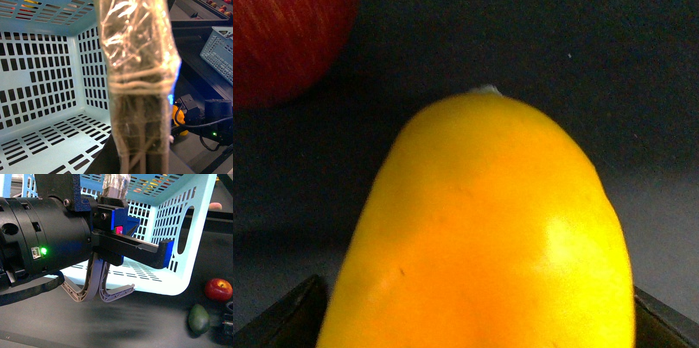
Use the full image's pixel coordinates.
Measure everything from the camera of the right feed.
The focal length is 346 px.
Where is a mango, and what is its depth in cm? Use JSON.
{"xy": [479, 273], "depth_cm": 5.8}
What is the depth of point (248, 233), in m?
0.106
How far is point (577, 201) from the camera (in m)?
0.063
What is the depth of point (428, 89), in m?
0.117
